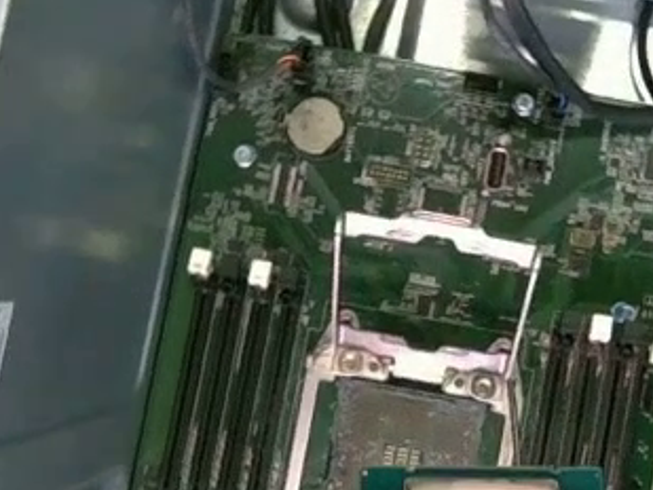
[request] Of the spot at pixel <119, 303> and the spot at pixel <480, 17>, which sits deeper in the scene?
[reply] the spot at pixel <480, 17>
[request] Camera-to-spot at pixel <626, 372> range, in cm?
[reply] 27.5 centimeters
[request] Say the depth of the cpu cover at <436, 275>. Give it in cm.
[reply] 29.2 centimeters
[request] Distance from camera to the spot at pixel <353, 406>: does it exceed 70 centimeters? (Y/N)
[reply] N
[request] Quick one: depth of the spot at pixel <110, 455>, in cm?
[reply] 28.4 centimeters
